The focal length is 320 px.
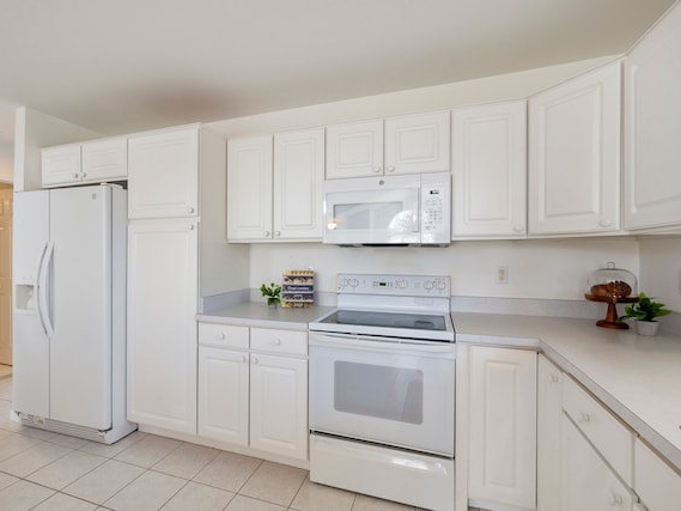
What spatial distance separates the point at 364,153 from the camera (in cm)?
204

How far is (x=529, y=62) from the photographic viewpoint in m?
2.00

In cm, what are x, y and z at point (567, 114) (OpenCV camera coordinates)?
(109, -68, 161)

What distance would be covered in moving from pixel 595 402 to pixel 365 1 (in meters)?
1.81

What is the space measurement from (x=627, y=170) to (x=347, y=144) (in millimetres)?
1382

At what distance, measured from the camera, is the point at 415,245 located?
7.13ft

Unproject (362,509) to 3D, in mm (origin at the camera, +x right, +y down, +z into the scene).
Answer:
(105, 1289, 1649)

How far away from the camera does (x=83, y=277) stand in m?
2.13

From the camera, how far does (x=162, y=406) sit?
213 cm

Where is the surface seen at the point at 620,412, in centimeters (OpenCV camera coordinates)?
(73, 41, 88)

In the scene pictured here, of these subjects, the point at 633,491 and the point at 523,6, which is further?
the point at 523,6

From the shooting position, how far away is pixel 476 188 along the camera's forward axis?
188cm

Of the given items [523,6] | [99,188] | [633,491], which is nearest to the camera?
[633,491]

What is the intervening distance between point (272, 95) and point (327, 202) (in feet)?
3.11

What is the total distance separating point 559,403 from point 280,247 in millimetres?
1948

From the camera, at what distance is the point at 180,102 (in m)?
2.40

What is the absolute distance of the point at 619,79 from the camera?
1429 millimetres

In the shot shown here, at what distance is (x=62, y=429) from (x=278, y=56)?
2915mm

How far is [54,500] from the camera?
5.34 feet

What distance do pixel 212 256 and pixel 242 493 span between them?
141cm

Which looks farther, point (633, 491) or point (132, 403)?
point (132, 403)

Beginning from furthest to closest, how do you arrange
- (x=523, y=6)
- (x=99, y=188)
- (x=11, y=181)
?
(x=11, y=181) > (x=99, y=188) > (x=523, y=6)
